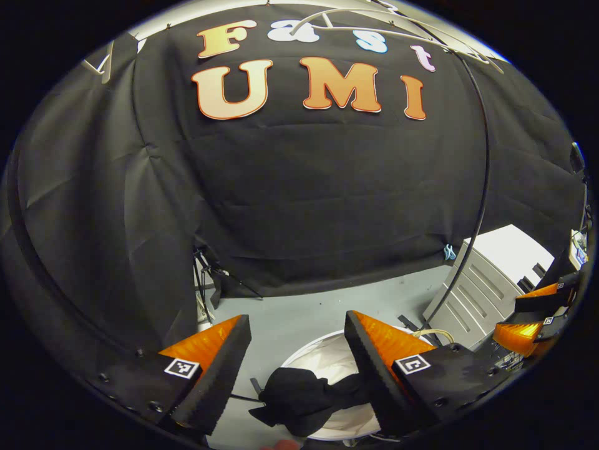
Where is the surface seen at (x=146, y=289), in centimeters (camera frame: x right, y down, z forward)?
(-57.2, 27.0, 54.9)

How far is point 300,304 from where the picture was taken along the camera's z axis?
0.962m

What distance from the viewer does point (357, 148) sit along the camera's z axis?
0.700 meters

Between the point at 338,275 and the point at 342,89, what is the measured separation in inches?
40.18

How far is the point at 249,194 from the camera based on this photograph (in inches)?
30.56

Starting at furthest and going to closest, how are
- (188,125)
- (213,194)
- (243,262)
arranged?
(243,262) → (213,194) → (188,125)

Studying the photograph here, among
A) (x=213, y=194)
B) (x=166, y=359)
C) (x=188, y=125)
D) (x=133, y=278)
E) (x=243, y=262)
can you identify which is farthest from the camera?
(x=243, y=262)

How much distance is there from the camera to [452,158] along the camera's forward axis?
27.19 inches

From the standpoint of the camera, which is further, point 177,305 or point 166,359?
point 177,305

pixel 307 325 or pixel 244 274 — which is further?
pixel 244 274

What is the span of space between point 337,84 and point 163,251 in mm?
997

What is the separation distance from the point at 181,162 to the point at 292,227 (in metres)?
0.573

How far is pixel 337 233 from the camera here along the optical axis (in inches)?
35.78

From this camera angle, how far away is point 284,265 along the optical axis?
0.987 m

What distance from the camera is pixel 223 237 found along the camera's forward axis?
0.880 meters

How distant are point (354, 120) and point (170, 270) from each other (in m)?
0.992

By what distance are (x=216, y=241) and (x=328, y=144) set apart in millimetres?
691

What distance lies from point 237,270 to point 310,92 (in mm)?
978

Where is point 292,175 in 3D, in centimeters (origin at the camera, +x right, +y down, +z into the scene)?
(-2.7, -21.6, 74.3)

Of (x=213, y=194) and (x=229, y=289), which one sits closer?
(x=213, y=194)

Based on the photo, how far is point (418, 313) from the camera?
0.802 meters

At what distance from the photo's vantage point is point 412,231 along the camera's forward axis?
937 mm

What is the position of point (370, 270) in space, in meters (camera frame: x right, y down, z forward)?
(0.416, 0.296, 1.080)
